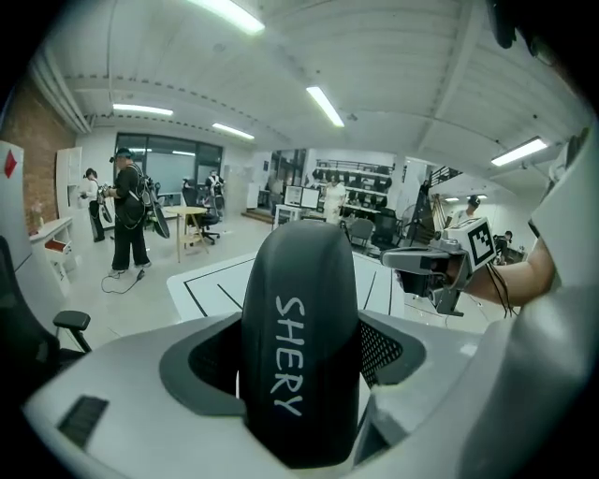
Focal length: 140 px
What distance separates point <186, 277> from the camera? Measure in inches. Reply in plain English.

The estimated depth of point <186, 277> from the camera is 14.1in.

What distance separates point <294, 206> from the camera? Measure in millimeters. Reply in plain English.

The range from the camera to point <294, 206> is 3197mm.

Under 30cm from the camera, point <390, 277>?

no

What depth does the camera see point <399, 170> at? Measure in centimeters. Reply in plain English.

Point <399, 170> appears at a camera distance of 288.3cm.

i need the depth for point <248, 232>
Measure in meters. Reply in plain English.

Along the camera's viewing axis, point <248, 232> is 3.472m out.

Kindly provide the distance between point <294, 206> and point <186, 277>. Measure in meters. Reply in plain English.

A string stretched from point <294, 206> to point <186, 277> would measure 2.992m.

